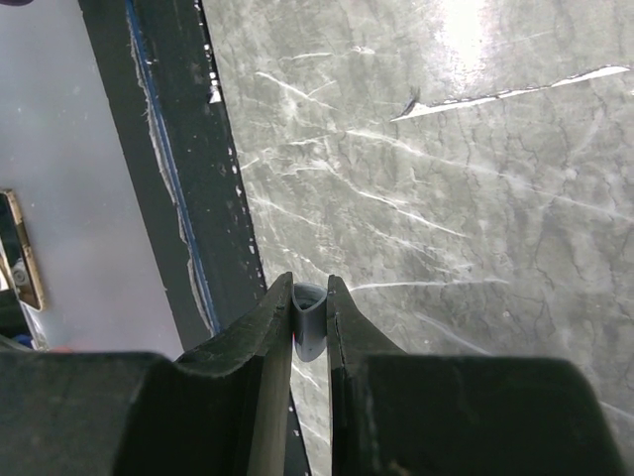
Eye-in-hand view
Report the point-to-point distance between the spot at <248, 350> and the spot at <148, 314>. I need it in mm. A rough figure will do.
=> approximately 321 mm
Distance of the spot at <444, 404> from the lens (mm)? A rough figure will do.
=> approximately 31 mm
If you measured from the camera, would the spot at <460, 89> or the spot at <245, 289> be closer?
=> the spot at <460, 89>
